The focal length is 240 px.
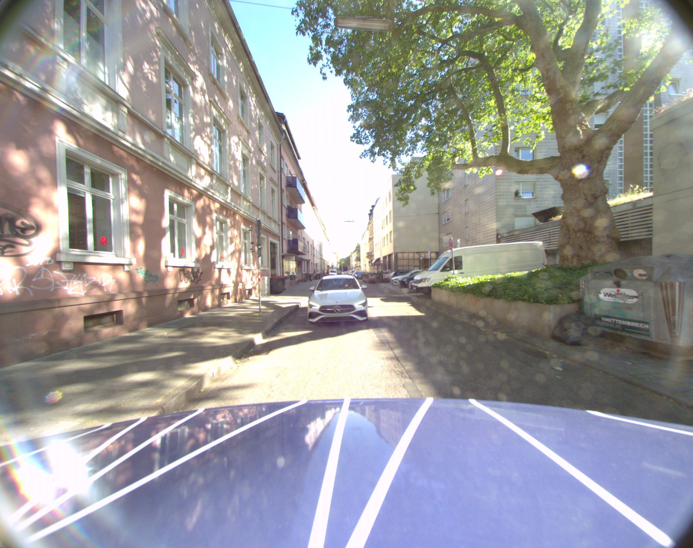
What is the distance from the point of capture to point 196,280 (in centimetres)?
798

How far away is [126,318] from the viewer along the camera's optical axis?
5.38 m

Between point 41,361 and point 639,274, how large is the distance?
32.3 ft

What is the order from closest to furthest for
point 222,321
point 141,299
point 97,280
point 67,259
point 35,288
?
point 35,288
point 67,259
point 97,280
point 141,299
point 222,321

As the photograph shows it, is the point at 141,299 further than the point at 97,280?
Yes

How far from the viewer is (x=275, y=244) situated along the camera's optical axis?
58.1 ft

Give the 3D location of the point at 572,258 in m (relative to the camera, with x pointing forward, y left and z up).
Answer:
(8.37, -7.74, 0.62)

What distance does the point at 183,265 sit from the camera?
25.2 ft

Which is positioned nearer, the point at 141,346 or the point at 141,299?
the point at 141,346

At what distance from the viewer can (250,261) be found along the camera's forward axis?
12.8 meters

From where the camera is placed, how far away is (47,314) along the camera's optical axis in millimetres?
3921

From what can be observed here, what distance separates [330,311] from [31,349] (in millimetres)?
5404

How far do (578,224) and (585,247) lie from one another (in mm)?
792

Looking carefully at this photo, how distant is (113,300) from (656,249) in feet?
59.2

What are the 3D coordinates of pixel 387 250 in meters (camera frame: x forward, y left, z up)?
(36.43, -5.88, 3.90)

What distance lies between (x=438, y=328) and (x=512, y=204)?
18.2m

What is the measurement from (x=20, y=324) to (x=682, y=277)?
10.0m

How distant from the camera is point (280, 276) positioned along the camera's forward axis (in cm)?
1838

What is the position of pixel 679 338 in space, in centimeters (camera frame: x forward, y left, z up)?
(354, -483, -89)

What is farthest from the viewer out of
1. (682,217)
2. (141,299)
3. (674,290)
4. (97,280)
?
(682,217)

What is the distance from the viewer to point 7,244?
3529mm

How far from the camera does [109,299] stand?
5040 mm

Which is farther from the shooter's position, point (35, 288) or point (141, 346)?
point (141, 346)
